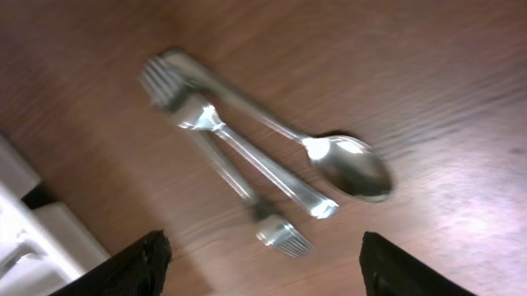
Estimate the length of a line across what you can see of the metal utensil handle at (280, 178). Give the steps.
Actual size ≈ 11.9 cm
Edge pixels: (214, 131), (330, 213)
Size in the image = √((330 − 214)² + (213 − 131)²) = 142 px
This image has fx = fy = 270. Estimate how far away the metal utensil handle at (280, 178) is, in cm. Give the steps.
Distance from the camera = focal length × actual size ÷ size in the image = 270 × 11.9 ÷ 142 = 22.6 cm
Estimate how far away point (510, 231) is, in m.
0.212
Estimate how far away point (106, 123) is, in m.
0.224
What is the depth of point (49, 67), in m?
0.214
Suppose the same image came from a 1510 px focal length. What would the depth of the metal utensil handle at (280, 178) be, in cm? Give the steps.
Distance from the camera = focal length × actual size ÷ size in the image = 1510 × 11.9 ÷ 142 = 126.5 cm
